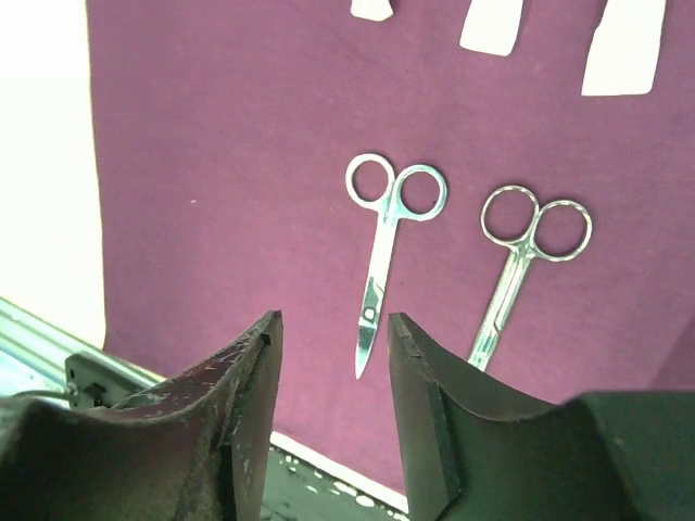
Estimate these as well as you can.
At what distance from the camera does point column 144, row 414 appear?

~6.7 centimeters.

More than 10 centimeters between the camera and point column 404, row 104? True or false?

True.

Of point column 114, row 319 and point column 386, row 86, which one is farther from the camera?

Point column 114, row 319.

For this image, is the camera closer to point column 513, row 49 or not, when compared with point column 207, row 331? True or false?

True.

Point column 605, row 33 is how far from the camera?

~16.4 centimeters.

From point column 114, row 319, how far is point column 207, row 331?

~9.9 centimeters.

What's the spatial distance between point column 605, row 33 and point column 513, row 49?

~3.4 centimeters.

